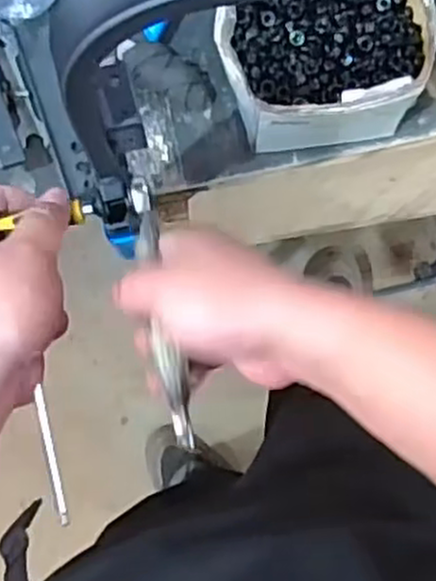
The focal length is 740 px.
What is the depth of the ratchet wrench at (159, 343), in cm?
43.0
